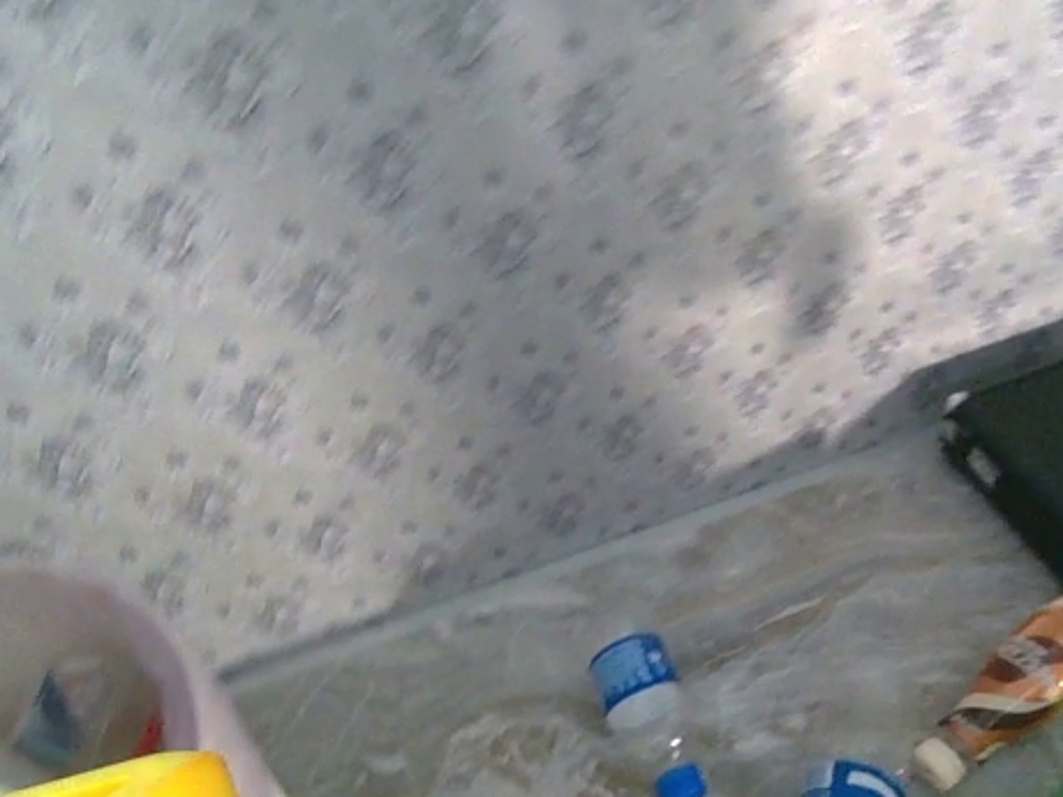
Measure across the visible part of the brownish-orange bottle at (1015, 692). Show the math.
True span ≈ 5.0 cm
Opposite edges: (987, 658), (1038, 720)
Apparent span = √((1038 - 987)² + (720 - 658)²) = 80 px
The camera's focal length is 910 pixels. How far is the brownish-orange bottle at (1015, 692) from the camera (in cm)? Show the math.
Depth = focal length · true span / apparent span = 910 · 5.0 / 80 = 56.9 cm
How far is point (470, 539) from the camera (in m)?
0.72
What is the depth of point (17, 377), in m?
0.49
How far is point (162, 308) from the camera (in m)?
0.49
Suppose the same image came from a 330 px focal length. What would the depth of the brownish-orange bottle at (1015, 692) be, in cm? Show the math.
Depth = focal length · true span / apparent span = 330 · 5.0 / 80 = 20.6 cm
